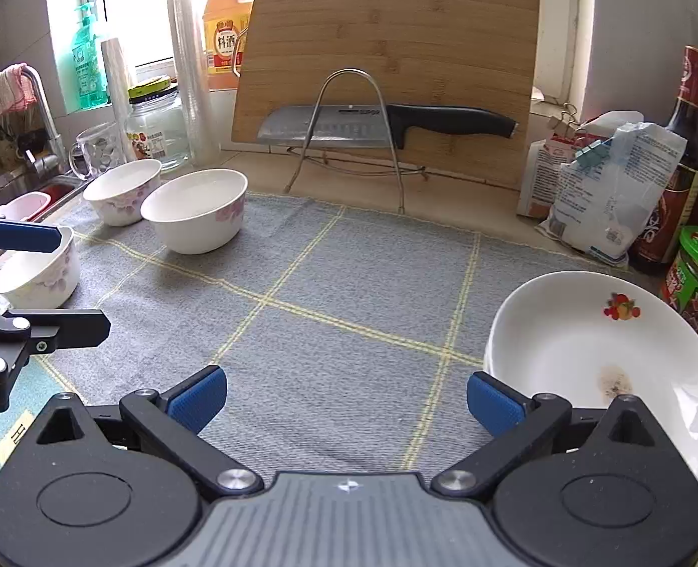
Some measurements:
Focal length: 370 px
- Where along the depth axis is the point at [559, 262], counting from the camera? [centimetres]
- Looks like 32.0 centimetres.
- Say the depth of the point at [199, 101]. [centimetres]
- About 48.1 centimetres from the camera.
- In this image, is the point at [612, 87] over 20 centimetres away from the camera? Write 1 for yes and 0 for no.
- 1
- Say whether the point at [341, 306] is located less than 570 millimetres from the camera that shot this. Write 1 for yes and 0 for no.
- 1
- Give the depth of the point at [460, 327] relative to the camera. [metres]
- About 0.267 metres from the camera.
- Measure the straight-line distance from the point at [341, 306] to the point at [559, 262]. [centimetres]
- Approximately 21.5 centimetres.
